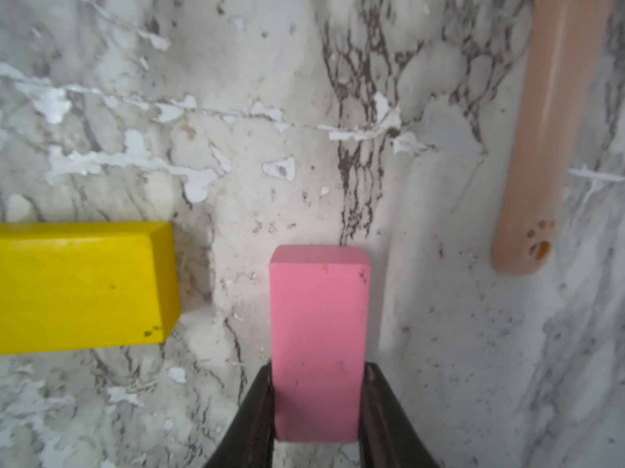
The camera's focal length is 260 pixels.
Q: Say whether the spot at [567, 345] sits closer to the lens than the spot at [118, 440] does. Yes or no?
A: no
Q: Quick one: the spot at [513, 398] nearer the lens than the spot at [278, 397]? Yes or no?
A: no
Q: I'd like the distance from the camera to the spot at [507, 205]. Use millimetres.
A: 94 millimetres
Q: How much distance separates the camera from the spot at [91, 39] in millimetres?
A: 66 millimetres
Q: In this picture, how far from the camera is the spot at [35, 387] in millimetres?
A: 85 millimetres
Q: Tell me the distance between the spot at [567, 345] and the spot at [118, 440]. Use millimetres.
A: 191 millimetres
